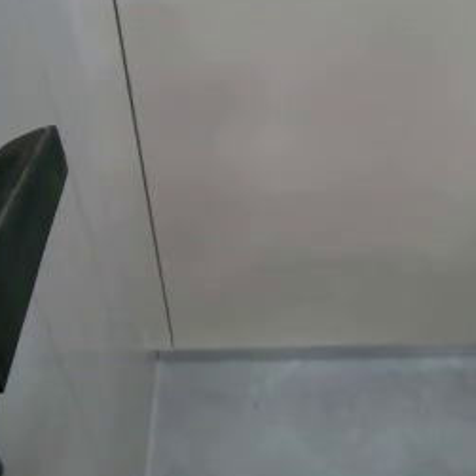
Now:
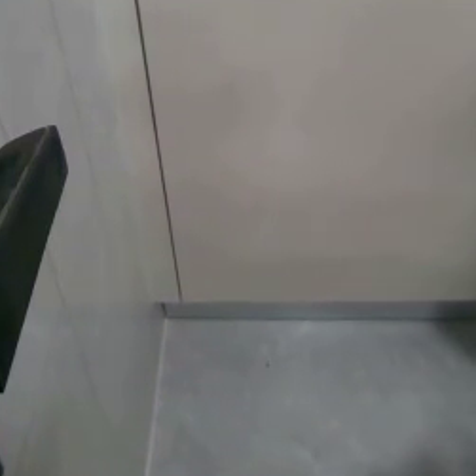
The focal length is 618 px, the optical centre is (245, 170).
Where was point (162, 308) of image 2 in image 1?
[155, 354]
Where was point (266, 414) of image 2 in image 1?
[256, 452]
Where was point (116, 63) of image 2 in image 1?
[111, 150]
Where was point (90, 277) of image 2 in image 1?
[91, 354]
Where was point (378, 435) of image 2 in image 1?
[361, 470]
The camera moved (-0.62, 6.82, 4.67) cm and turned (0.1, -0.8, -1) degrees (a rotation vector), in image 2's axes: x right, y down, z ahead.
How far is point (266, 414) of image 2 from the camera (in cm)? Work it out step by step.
Same point in image 1: (256, 452)
Lens distortion: small
Corrected for the turn = (256, 452) rotated by (-0.1, 0.8, 1) degrees = (260, 454)
Disparity in y = 454 - 414 = 40 px
Pixels from centre = 454 - 170 = 284 px
Depth = (focal length * move down - pixels from centre * move ahead) / disparity = (618 * 6.82 - 284 * 4.67) / 40 = (4214.76 - 1326.28) / 40 = 2888.48 / 40 = 72.2 cm
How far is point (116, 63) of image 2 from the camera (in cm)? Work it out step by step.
Same point in image 1: (111, 150)
Lens distortion: small
Corrected for the turn = (111, 150) rotated by (-0.1, 0.8, 1) degrees = (120, 149)
Disparity in y = 149 - 63 = 86 px
Pixels from centre = 149 - 170 = -21 px
Depth = (focal length * move down - pixels from centre * move ahead) / disparity = (618 * 6.82 - (-21) * 4.67) / 86 = (4214.76 - (-98.07)) / 86 = 4312.83 / 86 = 50.1 cm
